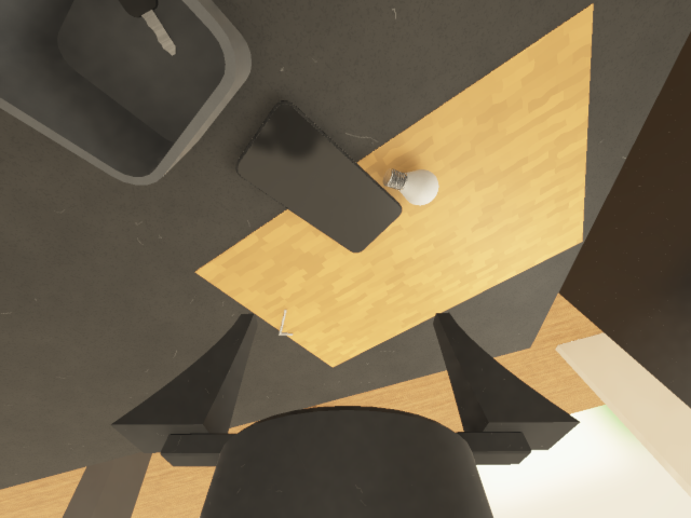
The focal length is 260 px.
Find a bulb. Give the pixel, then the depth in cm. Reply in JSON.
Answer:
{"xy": [412, 185], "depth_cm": 24.2}

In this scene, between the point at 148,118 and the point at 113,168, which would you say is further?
the point at 148,118

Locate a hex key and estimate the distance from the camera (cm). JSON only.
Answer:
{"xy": [282, 325], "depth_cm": 36.4}

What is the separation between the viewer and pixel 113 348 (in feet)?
1.112

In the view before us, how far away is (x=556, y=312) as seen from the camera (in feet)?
6.475

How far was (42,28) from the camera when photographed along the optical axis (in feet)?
0.498

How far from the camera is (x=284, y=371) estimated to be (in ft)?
1.451

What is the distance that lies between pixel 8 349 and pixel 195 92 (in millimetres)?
385

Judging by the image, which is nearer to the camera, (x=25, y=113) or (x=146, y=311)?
(x=25, y=113)

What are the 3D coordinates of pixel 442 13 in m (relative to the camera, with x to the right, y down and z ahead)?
(0.071, -0.181, 0.194)

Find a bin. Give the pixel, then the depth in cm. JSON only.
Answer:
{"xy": [119, 79], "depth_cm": 18.2}

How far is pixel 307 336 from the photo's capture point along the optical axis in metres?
0.394

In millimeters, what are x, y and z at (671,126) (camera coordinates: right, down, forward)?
(473, -192, 382)

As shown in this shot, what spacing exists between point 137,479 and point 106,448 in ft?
6.192

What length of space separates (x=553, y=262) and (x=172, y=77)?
1.638 feet

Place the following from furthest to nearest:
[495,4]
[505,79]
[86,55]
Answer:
[505,79], [495,4], [86,55]

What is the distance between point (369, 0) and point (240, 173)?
15.7cm

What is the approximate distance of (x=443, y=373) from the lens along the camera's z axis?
226.0cm

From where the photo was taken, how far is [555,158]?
0.284m

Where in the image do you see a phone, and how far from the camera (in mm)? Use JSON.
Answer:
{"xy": [316, 179], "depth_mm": 243}

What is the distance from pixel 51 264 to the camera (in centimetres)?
25.7
